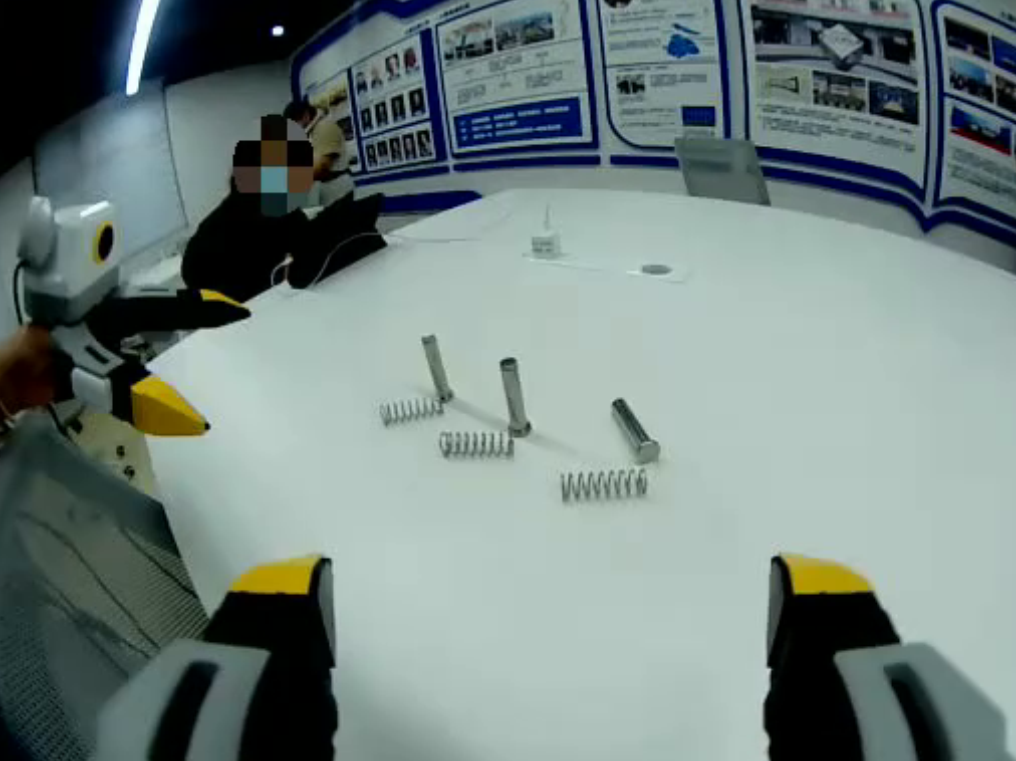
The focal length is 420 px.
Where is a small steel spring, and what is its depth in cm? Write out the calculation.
Pixel: (589, 484)
Edge pixels: (561, 487), (647, 481)
Apparent size = √((647 - 561)² + (487 - 481)²) = 86 px
Real size ≈ 5.2 cm
Distance from the camera = focal length · real size / apparent size = 420 · 5.2 / 86 = 25.4 cm
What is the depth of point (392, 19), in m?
2.328
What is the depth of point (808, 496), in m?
0.220
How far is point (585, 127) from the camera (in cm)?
220.4
